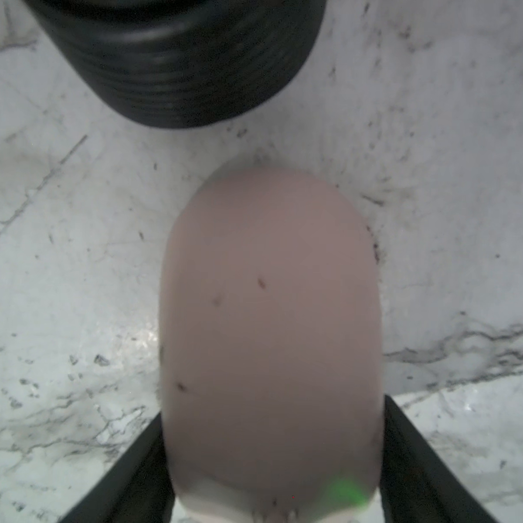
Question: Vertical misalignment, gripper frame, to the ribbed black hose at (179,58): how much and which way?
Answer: Up by 0.094 metres

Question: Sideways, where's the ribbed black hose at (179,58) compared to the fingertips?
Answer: Left by 0.017 metres

